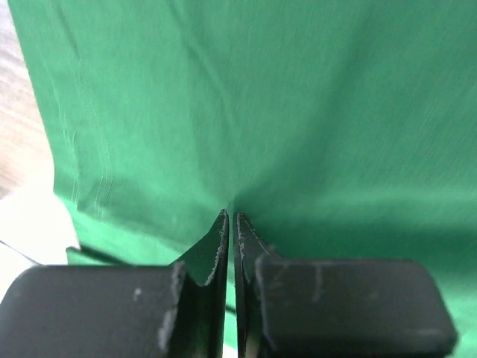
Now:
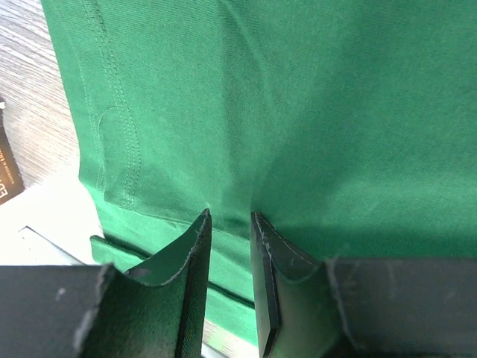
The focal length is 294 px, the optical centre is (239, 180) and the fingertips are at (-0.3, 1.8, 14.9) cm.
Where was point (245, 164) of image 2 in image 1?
[211, 176]
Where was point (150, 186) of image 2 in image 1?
[121, 198]
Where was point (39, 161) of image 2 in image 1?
[11, 174]
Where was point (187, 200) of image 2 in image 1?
[155, 212]
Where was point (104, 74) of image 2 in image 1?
[77, 93]
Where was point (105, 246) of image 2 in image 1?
[81, 257]
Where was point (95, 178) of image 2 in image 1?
[70, 191]
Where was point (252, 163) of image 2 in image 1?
[218, 175]
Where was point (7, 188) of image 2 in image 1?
out of view
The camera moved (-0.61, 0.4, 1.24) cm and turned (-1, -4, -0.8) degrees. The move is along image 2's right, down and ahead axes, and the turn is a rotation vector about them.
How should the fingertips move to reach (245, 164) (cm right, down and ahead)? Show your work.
Match in image 1: (211, 176)
Lens distortion: small
Corrected for the turn = (211, 176) rotated by (1, 4, 0.8) degrees = (232, 171)
Shift in x = 232 - 245 = -13 px
Pixels from centre = 232 - 239 = -7 px
Depth = (focal length * move right - pixels from centre * move ahead) / shift = (294 * (-0.61) - (-7) * 1.24) / (-13) = (-179.34 - (-8.68)) / (-13) = -170.66 / (-13) = 13.1 cm
Right of the camera = (x - centre x) * depth / focal length = (245 - 239) * 13.1 / 294 = 0.3 cm
Down from the camera = (y - centre y) * depth / focal length = (164 - 180) * 13.1 / 294 = -0.7 cm
Offset = (right, down, depth) - fingertips = (0.3, -0.7, 13.1) - (-0.3, 1.8, 14.9) = (0.6, -2.5, -1.8) cm
If I closed now, would that point be between the fingertips? no
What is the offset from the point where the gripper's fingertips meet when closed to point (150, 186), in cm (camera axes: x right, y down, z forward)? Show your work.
Match in image 1: (121, 198)
Lens distortion: small
Corrected for the turn = (121, 198) rotated by (1, 4, 0.8) degrees = (144, 191)
Shift in x = 144 - 150 = -6 px, too small to triangulate
Depth by eye: about 18.4 cm
Right of the camera = (x - centre x) * depth / focal length = (150 - 239) * 18.4 / 294 = -5.6 cm
Down from the camera = (y - centre y) * depth / focal length = (186 - 180) * 18.4 / 294 = 0.4 cm
Offset = (right, down, depth) - fingertips = (-5.6, 0.4, 18.4) - (-0.3, 1.8, 14.9) = (-5.3, -1.4, 3.5) cm
If I closed now, would that point be between the fingertips? no
